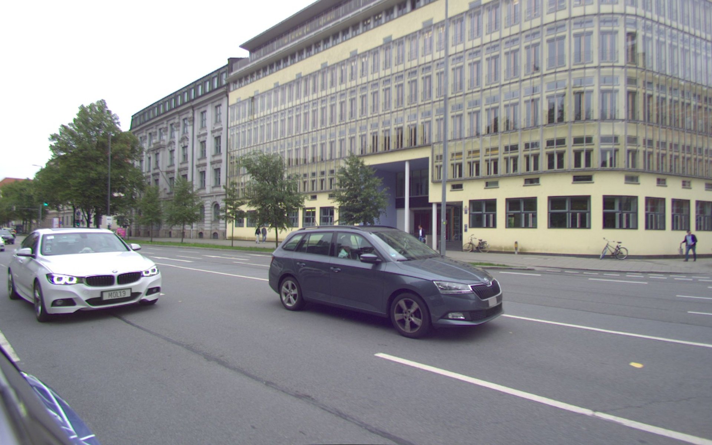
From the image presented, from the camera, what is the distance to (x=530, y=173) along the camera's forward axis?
2318 cm

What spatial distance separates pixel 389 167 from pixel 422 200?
4.07m

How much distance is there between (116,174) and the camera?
52.4m

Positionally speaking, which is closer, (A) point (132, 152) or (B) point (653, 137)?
(B) point (653, 137)

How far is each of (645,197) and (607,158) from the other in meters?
3.81

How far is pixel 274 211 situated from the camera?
2652cm

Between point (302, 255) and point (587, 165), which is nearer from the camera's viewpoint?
point (302, 255)

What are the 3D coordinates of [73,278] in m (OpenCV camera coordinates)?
(-4.93, 0.99, 6.59)

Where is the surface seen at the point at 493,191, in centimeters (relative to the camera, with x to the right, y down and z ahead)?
(954, -191, 2470)

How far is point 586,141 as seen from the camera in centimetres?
2145

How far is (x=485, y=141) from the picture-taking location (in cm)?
2515

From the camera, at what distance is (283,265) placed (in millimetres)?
6560

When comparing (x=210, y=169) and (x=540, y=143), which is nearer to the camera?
(x=540, y=143)

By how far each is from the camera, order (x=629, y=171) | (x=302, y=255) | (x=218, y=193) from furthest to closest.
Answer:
(x=218, y=193)
(x=629, y=171)
(x=302, y=255)

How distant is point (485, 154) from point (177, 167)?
4715 centimetres

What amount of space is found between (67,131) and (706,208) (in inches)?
2670

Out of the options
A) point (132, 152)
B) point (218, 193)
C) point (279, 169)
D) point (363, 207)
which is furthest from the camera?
point (132, 152)

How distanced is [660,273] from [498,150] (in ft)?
38.0

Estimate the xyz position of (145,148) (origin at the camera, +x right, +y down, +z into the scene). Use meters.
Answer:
(-35.76, -12.31, 64.68)

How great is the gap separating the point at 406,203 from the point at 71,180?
45006 mm

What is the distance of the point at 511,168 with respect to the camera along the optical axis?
2404 cm

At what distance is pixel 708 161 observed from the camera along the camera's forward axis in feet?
78.8

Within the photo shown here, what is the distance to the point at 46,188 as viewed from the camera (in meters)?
48.5
